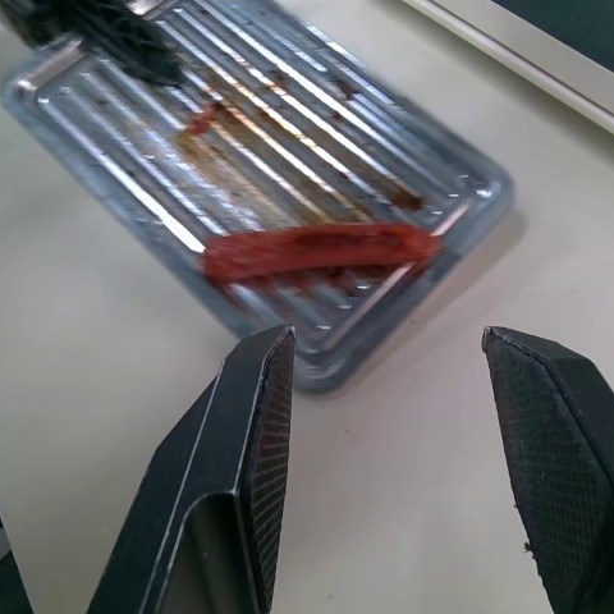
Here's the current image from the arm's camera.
Query: How long is the sausage at pixel column 319, row 250 in reality?
a: 0.07 m
b: 0.11 m
Result: b
Query: Estimate the sausage at pixel column 319, row 250's real width, not how big it looks in the image. Roughly is fine.
Result: 0.02 m
Query: I'd like the distance from the camera to the sausage at pixel column 319, row 250.
a: 0.12 m
b: 0.23 m
c: 0.84 m
d: 0.44 m
Result: b
